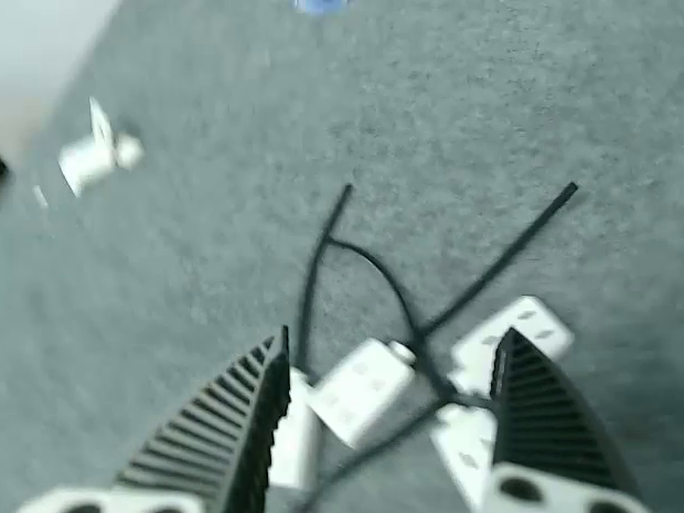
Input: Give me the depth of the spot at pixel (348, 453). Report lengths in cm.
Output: 26.0 centimetres.
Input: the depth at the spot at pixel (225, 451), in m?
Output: 0.085 metres.
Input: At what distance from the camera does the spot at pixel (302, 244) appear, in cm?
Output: 32.8 centimetres.
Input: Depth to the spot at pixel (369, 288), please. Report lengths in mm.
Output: 299 millimetres.
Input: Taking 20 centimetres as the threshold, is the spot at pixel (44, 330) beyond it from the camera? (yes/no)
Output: Yes.
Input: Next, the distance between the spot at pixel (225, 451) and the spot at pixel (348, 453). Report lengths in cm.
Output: 19.0 centimetres.
